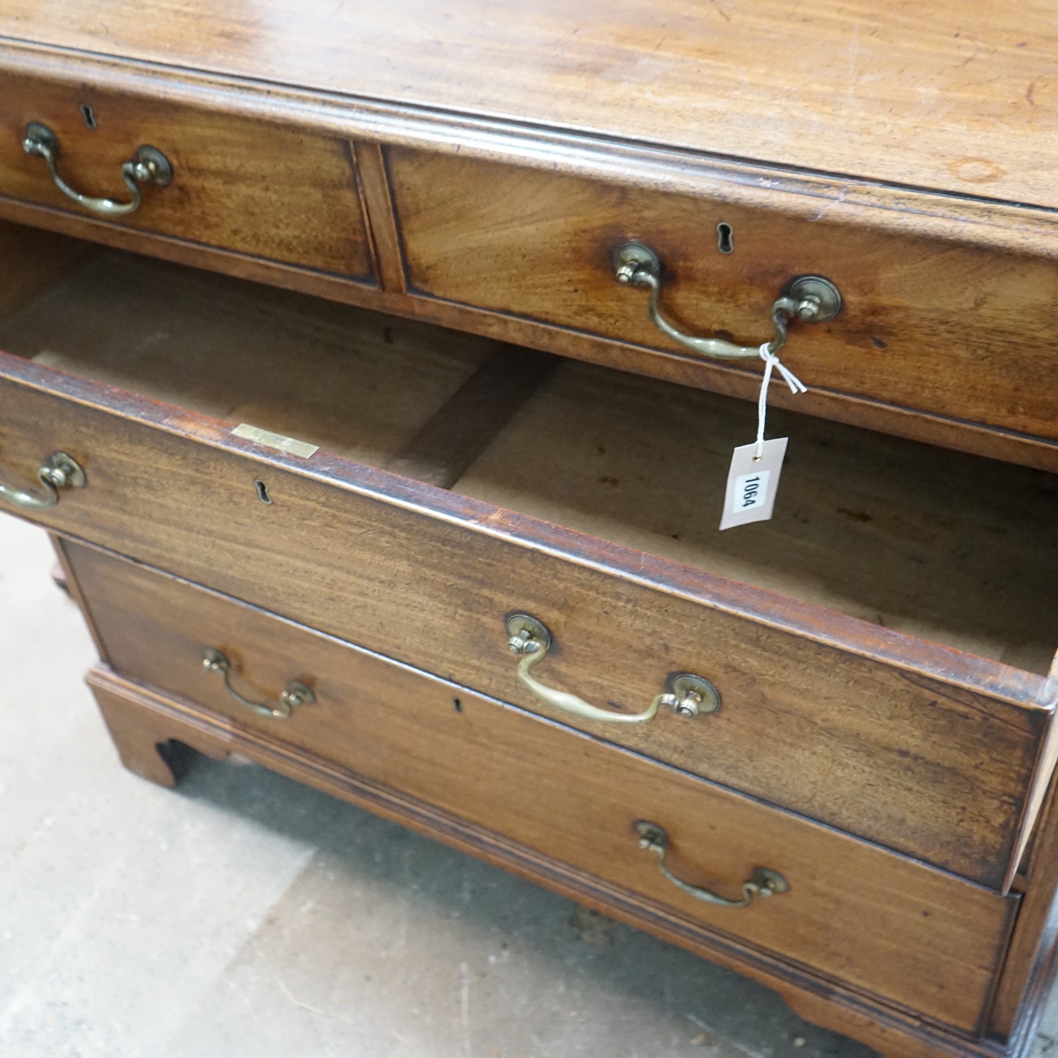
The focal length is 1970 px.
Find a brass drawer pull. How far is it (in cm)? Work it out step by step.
Pixel: (782, 311)
Endpoints: (617, 279), (834, 318)
Size in the image = sqrt((834 - 617)^2 + (318 - 279)^2) = 220 px
True size ≈ 13.6 cm
Distance = focal length * true size / size in the image = 1970 * 13.6 / 220 = 121.8 cm
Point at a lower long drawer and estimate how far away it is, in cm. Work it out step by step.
Pixel: (561, 793)
Endpoints: (69, 571), (990, 968)
Size in the image = sqrt((990 - 69)^2 + (968 - 571)^2) = 1003 px
True size ≈ 79.7 cm
Distance = focal length * true size / size in the image = 1970 * 79.7 / 1003 = 156.5 cm
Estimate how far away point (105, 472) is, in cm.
142.7
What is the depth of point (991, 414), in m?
1.191
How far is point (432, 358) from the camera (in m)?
1.619
